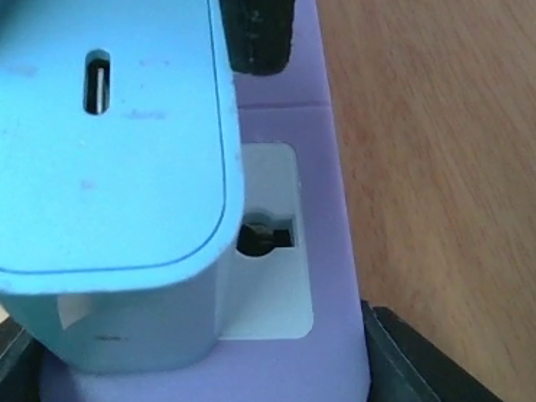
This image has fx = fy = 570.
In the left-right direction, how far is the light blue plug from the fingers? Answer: Left: 1.0 cm
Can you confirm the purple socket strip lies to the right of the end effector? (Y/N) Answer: Y
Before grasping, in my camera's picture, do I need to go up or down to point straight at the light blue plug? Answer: Up
